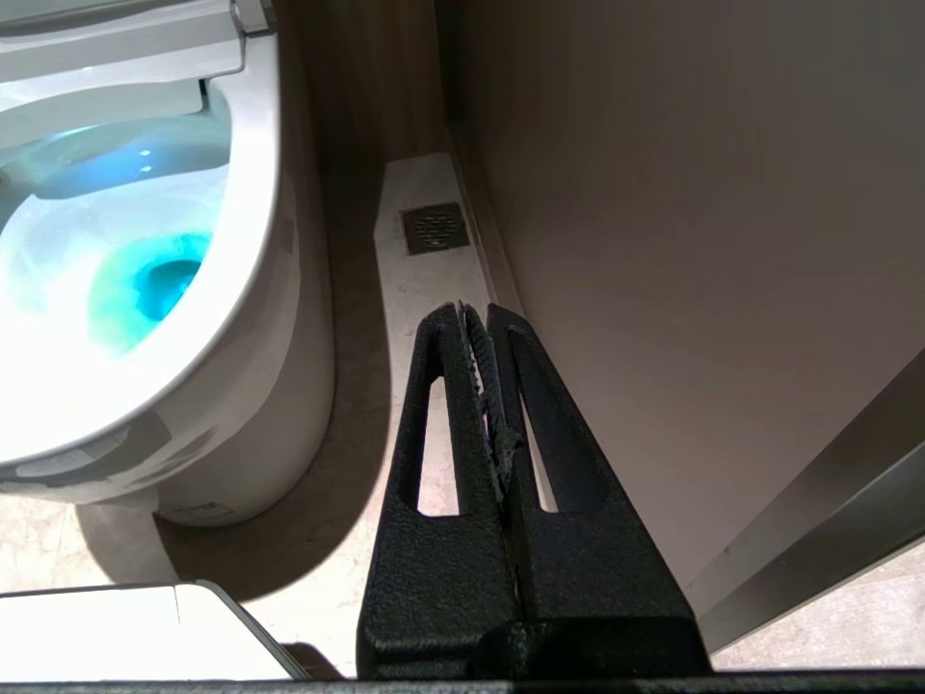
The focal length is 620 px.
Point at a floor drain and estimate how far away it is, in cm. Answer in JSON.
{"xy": [436, 232], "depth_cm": 103.4}
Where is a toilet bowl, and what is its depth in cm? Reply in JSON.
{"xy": [71, 353], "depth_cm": 64.3}
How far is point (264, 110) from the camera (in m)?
0.57
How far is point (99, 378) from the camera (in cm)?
42.2
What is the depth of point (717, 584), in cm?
28.8
